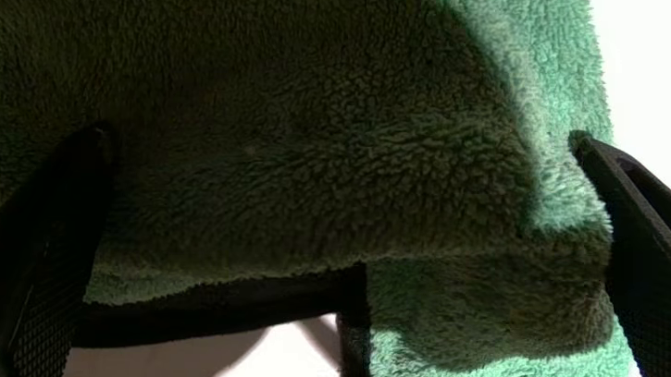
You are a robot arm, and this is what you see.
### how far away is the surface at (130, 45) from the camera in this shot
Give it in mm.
About 121 mm from the camera.

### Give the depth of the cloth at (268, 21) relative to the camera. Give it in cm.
Maybe 11.8 cm.

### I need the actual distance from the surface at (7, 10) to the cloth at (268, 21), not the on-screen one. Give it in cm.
Estimated: 5.5 cm.

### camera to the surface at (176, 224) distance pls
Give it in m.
The depth is 0.111 m.

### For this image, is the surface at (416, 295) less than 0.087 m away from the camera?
No.

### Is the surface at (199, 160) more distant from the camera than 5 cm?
Yes.

